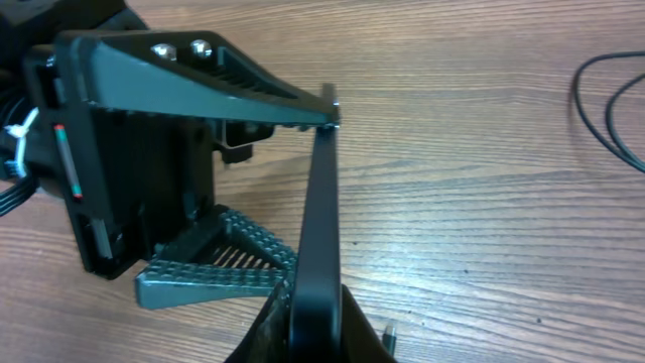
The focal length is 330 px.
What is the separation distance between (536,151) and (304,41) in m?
0.311

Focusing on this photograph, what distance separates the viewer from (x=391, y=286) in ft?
0.985

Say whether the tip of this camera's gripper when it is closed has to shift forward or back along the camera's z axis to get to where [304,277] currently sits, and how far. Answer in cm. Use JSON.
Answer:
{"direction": "back", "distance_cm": 2.7}

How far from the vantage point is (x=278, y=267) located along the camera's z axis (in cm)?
15.9

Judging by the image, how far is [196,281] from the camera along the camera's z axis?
0.142m

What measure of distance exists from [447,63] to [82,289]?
1.594 ft

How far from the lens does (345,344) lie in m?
0.061

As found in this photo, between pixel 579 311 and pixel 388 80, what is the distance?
0.295 m

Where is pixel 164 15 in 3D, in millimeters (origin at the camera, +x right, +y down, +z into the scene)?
(-246, -261, 514)

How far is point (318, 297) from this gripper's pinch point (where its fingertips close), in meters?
0.032

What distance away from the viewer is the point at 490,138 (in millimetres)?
346

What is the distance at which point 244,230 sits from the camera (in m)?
0.176

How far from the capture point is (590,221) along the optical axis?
0.297 meters

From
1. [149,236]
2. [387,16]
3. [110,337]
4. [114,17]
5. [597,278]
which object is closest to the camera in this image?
[149,236]

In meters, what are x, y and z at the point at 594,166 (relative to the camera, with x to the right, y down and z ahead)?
(0.269, -0.013, 0.317)

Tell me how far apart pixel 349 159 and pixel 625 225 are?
10.24 inches

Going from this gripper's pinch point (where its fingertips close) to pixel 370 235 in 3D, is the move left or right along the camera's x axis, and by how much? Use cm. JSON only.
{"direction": "right", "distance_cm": 5.0}

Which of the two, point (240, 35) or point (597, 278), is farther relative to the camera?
point (240, 35)

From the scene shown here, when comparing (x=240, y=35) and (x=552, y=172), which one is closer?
(x=552, y=172)

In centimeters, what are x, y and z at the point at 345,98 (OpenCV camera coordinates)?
(3.1, -9.9, 39.5)

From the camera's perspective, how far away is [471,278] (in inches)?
11.54

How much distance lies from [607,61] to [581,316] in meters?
0.284

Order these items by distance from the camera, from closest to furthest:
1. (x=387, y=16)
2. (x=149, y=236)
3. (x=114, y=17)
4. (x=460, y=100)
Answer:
(x=149, y=236)
(x=114, y=17)
(x=460, y=100)
(x=387, y=16)

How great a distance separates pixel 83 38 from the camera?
9.5 cm

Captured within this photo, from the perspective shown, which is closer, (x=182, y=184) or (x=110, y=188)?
(x=110, y=188)

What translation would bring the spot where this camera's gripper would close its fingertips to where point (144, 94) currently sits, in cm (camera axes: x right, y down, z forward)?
(-5.5, -6.2, 0.7)

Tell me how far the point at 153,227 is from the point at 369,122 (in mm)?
276
